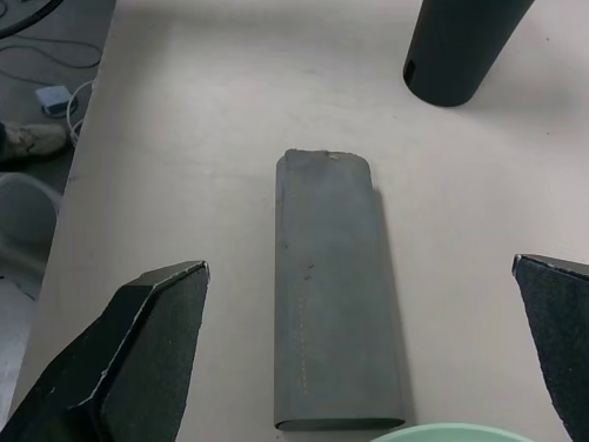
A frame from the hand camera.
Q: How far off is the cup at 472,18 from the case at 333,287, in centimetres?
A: 18.9 centimetres
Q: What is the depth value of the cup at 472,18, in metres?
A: 0.279 metres
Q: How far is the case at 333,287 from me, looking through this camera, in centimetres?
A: 22.0 centimetres
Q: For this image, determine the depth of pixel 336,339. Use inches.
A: 8.1 inches
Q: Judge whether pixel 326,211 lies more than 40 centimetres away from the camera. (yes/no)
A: No
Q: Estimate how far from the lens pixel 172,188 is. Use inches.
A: 10.0 inches
